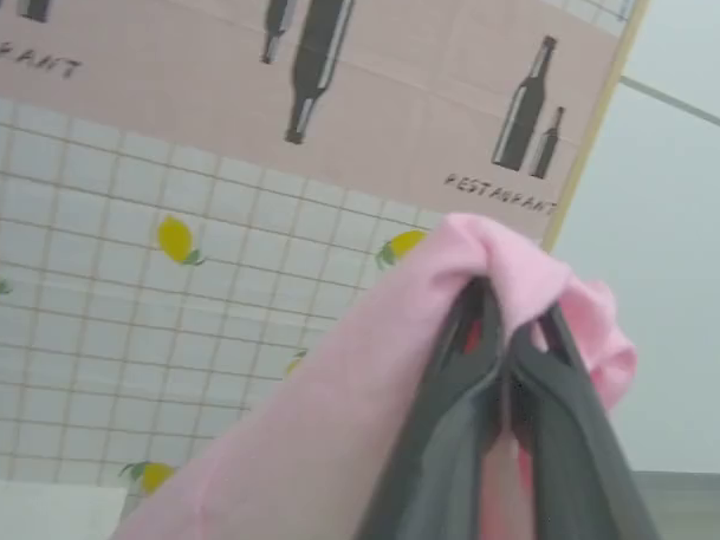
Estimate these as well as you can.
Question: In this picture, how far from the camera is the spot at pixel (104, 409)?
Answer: 80.3 centimeters or so.

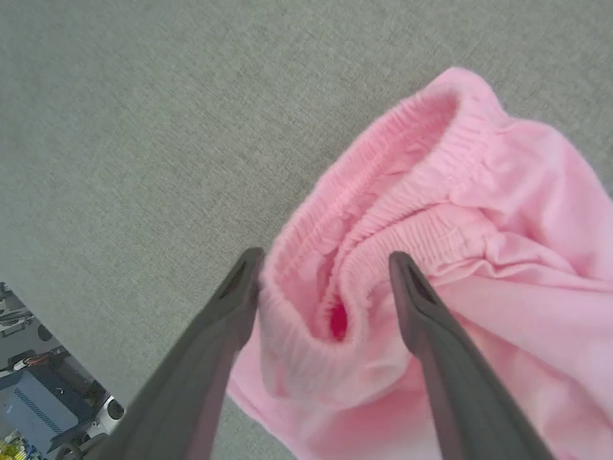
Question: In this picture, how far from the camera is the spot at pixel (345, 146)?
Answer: 15.1 centimeters or so.

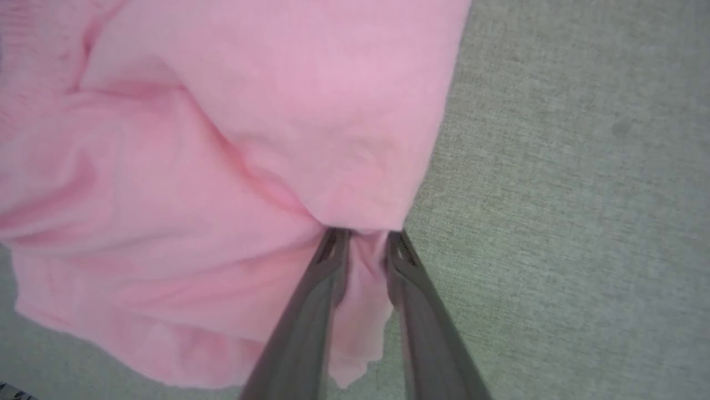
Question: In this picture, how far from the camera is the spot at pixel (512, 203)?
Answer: 10.3 centimeters or so.

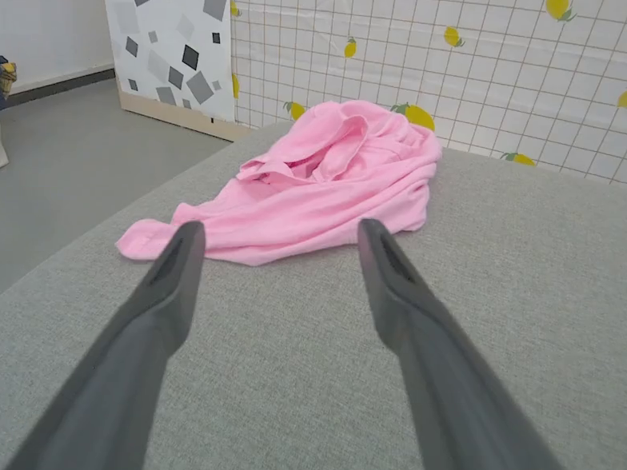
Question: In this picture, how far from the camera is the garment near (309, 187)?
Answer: 31.7 centimeters or so.

